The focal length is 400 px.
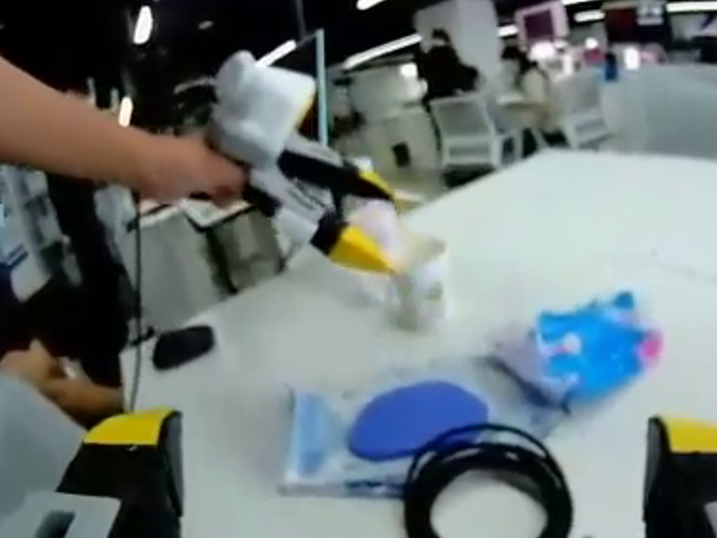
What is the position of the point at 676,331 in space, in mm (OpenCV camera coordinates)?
(294, 65, 291)

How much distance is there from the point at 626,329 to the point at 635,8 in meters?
3.369

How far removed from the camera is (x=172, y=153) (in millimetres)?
279

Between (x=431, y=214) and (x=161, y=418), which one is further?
(x=431, y=214)

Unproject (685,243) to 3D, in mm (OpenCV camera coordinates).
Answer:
(436, -27, 413)

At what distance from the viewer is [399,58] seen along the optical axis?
16.084 ft

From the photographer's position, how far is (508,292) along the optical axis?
0.452 m

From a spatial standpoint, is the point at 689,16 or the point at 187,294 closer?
the point at 187,294

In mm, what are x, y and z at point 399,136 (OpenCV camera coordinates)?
(466, -1560, 4571)

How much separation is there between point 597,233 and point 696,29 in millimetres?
5585

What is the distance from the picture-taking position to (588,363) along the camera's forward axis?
27.3cm

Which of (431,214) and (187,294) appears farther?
(187,294)

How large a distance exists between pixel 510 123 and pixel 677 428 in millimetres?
3100

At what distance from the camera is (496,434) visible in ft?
0.878

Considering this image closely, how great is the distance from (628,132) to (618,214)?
704mm

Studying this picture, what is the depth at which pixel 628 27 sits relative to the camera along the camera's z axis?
225.7cm

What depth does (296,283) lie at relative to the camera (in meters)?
0.642

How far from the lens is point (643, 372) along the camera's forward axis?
0.876 feet

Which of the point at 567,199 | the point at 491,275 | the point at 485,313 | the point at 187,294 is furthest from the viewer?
the point at 187,294

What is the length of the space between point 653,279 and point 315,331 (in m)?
0.408

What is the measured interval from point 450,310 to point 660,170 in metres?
0.662

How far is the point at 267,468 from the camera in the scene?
0.985ft

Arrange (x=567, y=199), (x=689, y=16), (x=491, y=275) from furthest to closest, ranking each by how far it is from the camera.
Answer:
1. (x=689, y=16)
2. (x=567, y=199)
3. (x=491, y=275)
